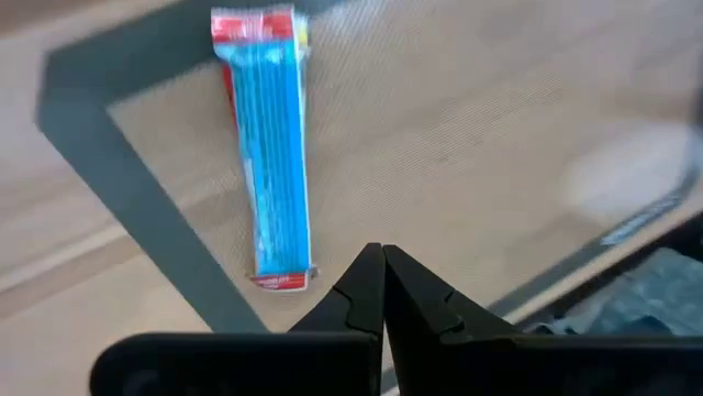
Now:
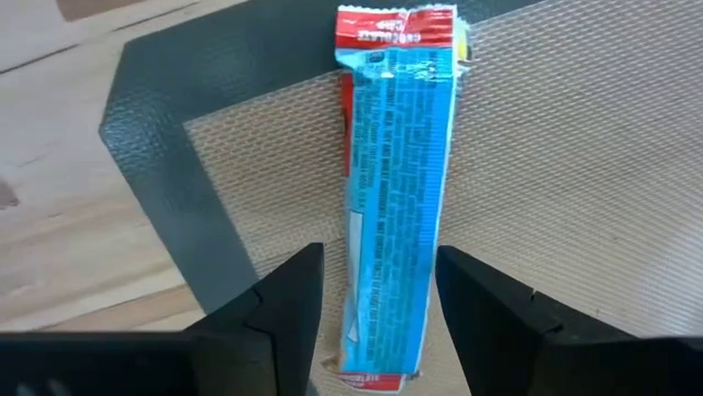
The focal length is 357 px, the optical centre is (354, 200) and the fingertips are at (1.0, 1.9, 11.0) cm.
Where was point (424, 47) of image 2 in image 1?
[275, 40]
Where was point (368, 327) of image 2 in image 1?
[269, 237]
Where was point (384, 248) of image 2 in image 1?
[271, 180]
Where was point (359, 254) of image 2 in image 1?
[254, 188]
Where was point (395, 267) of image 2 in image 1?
[280, 192]
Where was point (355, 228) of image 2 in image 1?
[248, 170]
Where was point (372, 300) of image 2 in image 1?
[269, 219]
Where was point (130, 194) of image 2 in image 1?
[71, 170]
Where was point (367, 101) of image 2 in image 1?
[241, 82]
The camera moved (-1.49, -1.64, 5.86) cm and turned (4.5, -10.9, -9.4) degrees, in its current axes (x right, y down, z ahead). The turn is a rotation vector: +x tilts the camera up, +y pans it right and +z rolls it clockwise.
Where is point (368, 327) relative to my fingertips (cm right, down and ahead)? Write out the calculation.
Match in image 1: (269, 237)
Lens distortion: small
Corrected for the turn = (269, 237) rotated by (-4.5, 10.9, 9.4) degrees = (331, 255)
Shift in y = 255 - 327 = -72 px
Pixels from centre = 255 - 200 = 55 px
Depth = (focal length × move down - pixels from centre × move ahead) / shift = (357 × (-1.64) - 55 × 5.86) / (-72) = (-585.48 - 322.3) / (-72) = -907.78 / (-72) = 12.6 cm
Right of the camera = (x - centre x) × depth / focal length = (368 - 354) × 12.6 / 357 = 0.5 cm
Down from the camera = (y - centre y) × depth / focal length = (327 - 200) × 12.6 / 357 = 4.5 cm
From the fingertips = (right, down, depth) - fingertips = (0.5, 4.5, 12.6) - (1.0, 1.9, 11.0) = (-0.5, 2.6, 1.6) cm
If I closed now, would that point be between the fingertips? no
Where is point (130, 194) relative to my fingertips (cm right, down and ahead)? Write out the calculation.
Match in image 1: (71, 170)
Lens distortion: small
Corrected for the turn = (71, 170) rotated by (-4.5, 10.9, 9.4) degrees = (175, 165)
Shift in x = 175 - 130 = 45 px
Pixels from centre = 175 - 354 = -179 px
Depth = (focal length × move right - pixels from centre × move ahead) / shift = (357 × (-1.49) - (-179) × 5.86) / 45 = (-531.93 - (-1048.94)) / 45 = 517.01 / 45 = 11.5 cm
Right of the camera = (x - centre x) × depth / focal length = (130 - 354) × 11.5 / 357 = -7.2 cm
Down from the camera = (y - centre y) × depth / focal length = (194 - 200) × 11.5 / 357 = -0.2 cm
From the fingertips = (right, down, depth) - fingertips = (-7.2, -0.2, 11.5) - (1.0, 1.9, 11.0) = (-8.2, -2.1, 0.5) cm
If I closed now, would that point be between the fingertips? no
